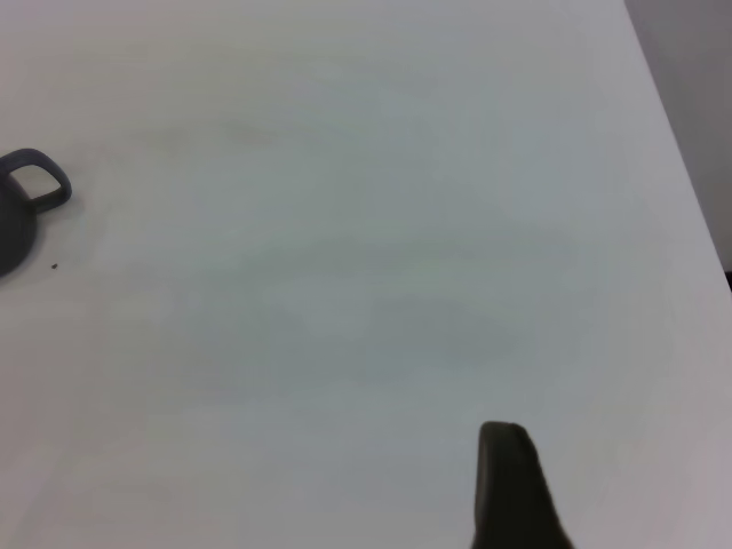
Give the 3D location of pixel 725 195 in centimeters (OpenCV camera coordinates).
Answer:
(43.6, -10.2, 83.8)

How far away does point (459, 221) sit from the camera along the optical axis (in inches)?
22.65

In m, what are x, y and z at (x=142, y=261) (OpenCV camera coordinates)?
(-0.172, -0.015, 0.553)

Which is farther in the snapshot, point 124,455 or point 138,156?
point 138,156

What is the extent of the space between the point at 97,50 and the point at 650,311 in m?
0.54

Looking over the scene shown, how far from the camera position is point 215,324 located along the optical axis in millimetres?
527

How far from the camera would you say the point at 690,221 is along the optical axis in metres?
0.58

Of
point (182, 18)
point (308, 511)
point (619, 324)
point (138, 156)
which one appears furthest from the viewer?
point (182, 18)

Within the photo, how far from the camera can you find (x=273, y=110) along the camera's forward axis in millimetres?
632

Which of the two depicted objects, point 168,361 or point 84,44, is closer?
point 168,361

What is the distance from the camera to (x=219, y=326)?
0.53 m

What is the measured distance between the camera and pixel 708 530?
0.46 metres

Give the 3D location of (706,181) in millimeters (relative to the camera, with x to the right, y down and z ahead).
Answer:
(412, -118, 836)

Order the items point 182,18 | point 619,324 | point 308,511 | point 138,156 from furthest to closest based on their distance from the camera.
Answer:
point 182,18
point 138,156
point 619,324
point 308,511

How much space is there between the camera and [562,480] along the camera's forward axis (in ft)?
1.55

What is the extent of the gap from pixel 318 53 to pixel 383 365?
0.33 metres

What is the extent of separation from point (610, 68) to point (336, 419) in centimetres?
42.6

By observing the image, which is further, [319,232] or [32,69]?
[32,69]

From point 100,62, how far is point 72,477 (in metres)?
0.39

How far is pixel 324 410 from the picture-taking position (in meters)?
0.49

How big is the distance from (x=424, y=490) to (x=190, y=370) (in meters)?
0.19

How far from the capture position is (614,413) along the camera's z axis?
19.54 inches

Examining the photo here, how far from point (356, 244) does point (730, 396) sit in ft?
0.97
